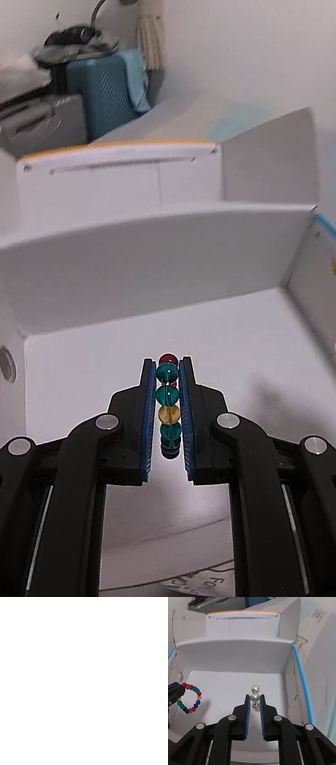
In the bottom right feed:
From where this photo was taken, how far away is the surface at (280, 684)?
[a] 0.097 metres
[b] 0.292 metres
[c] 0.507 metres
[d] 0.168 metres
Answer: b
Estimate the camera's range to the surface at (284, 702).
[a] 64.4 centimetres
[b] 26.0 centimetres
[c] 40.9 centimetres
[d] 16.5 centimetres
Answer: b
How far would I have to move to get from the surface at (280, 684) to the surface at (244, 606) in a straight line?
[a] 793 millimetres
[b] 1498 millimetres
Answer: a
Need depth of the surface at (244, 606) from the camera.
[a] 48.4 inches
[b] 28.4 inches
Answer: b
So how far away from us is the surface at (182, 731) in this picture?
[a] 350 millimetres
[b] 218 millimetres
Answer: b
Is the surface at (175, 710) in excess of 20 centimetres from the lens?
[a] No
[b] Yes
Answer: b
